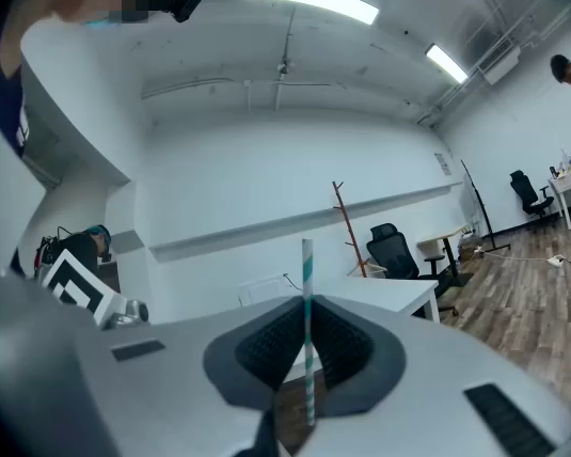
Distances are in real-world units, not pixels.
The vector from the spot at pixel (373, 249) to the spot at pixel (248, 263) has a length of 4 feet.
The camera's distance to the spot at pixel (173, 116) comes out to 6 feet.
distance from the spot at pixel (288, 201) to the spot at pixel (384, 257) is roughly 4 feet
